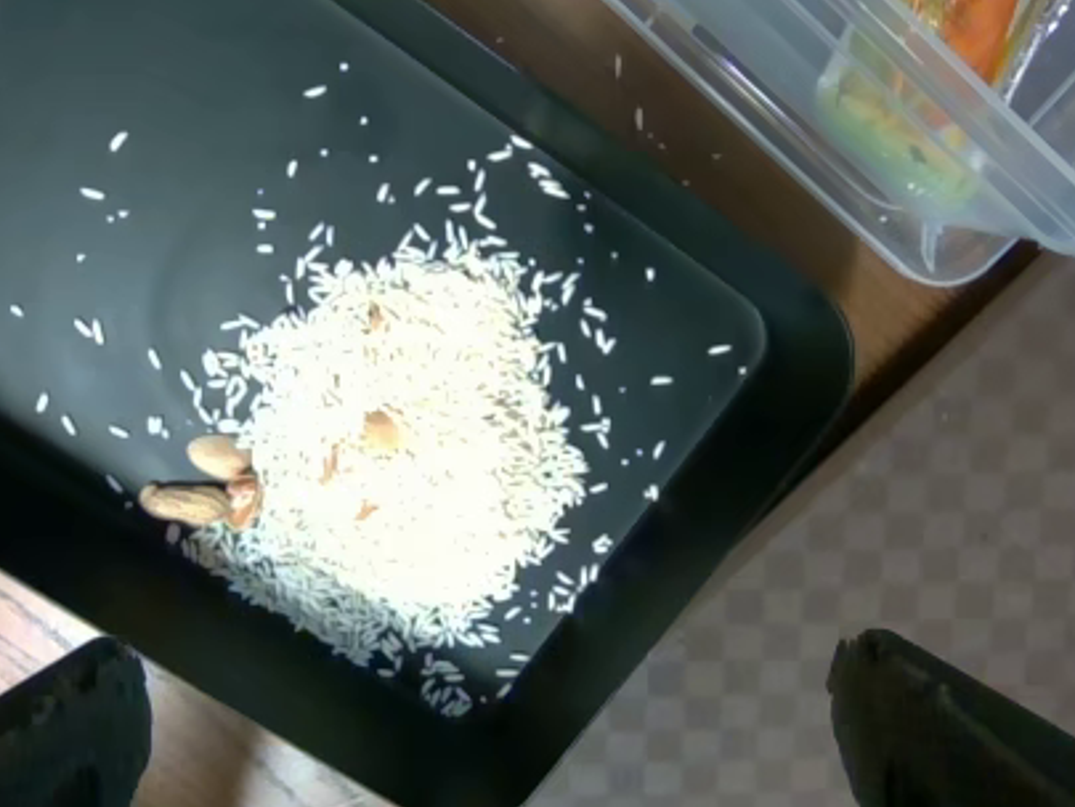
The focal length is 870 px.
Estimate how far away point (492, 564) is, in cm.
27.4
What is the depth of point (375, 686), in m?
0.280
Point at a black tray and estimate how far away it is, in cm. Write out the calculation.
Pixel: (155, 19)
Opposite edges: (72, 607), (429, 10)
Size in the image = sqrt((429 - 72)**2 + (607 - 10)**2) = 696 px
Actual size ~ 19.0 cm
Distance from the camera = focal length * actual size / size in the image = 870 * 19.0 / 696 = 23.8 cm
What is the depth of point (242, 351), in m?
0.259
